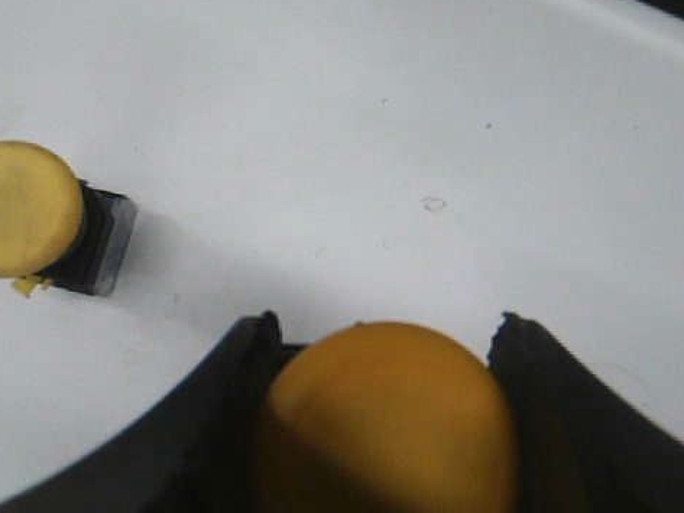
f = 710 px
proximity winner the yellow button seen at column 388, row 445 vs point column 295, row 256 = yellow button seen at column 388, row 445
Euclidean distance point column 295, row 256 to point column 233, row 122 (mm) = 60
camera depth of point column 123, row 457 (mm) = 82
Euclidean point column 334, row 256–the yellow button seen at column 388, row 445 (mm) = 177
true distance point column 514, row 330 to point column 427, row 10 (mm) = 211
